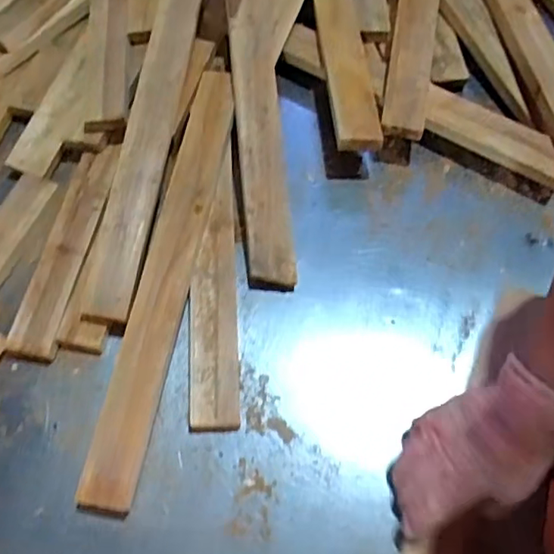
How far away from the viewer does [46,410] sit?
23.09 inches

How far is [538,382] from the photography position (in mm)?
475

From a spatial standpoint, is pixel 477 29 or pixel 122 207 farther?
pixel 477 29

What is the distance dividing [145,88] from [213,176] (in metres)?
0.13

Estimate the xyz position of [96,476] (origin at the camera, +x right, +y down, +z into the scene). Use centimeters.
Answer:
(-16.9, 18.7, 52.1)

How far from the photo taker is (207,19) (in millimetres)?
734

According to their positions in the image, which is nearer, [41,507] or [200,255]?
[41,507]

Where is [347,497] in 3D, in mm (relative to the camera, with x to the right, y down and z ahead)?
(68, 216, 546)

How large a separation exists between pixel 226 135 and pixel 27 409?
398 millimetres

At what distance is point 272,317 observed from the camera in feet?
2.07

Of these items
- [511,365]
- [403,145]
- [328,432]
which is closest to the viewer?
[511,365]

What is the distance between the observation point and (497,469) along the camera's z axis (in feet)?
1.55

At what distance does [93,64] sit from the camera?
74.3 cm

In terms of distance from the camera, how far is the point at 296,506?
1.776ft

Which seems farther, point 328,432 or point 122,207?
point 122,207

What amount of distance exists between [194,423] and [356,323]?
207 millimetres

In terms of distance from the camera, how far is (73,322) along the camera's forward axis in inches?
23.70

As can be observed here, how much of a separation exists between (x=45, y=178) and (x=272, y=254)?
30.6 centimetres

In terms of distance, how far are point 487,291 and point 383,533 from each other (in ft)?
0.95

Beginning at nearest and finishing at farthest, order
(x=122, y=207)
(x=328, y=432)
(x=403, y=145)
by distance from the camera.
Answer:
(x=328, y=432) → (x=122, y=207) → (x=403, y=145)

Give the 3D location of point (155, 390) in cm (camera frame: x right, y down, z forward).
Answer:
(-12.3, 11.4, 56.5)

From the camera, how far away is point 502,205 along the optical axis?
700mm

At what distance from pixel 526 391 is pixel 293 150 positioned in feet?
1.30
